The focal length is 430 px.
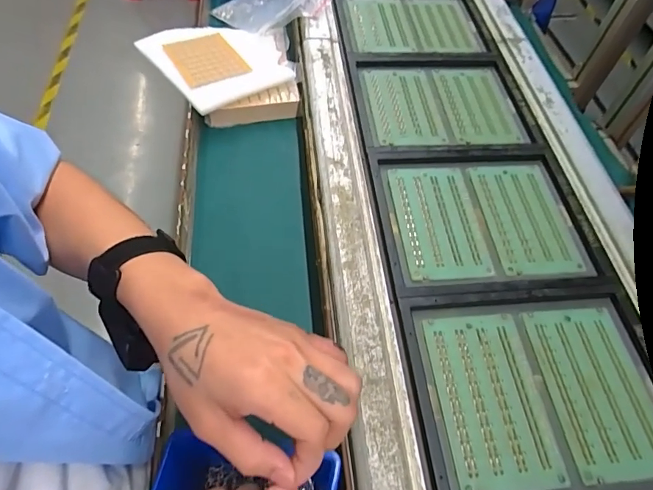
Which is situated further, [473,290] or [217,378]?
[473,290]

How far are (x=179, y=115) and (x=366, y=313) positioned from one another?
1.290 m

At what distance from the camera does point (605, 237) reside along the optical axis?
1.455 ft

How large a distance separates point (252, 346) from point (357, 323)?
0.470 ft

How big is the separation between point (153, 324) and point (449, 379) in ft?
0.783

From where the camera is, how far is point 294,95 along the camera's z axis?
584 mm

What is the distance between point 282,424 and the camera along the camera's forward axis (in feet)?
0.771

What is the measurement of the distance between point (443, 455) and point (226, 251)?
0.344 meters

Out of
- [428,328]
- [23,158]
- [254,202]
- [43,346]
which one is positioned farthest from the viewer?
[254,202]

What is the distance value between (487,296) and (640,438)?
0.158 m

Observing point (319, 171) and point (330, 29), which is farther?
point (330, 29)

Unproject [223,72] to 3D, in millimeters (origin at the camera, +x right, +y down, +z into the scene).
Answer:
(-139, -232, 581)

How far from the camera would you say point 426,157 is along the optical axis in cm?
49.6

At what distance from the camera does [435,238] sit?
43.6 cm

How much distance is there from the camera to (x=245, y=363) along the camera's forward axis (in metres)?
0.238

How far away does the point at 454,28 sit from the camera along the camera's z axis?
652mm

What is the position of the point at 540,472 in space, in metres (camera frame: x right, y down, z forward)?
(0.163, 0.174, 0.329)

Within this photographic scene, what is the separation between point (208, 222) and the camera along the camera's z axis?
1.809ft

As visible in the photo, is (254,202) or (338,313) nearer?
(338,313)

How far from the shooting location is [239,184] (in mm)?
568

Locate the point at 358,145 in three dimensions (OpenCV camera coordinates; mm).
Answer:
(37, -114, 496)

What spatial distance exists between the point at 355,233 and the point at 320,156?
109 mm

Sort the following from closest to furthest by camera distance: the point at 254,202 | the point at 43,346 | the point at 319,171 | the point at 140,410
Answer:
the point at 43,346 < the point at 140,410 < the point at 319,171 < the point at 254,202
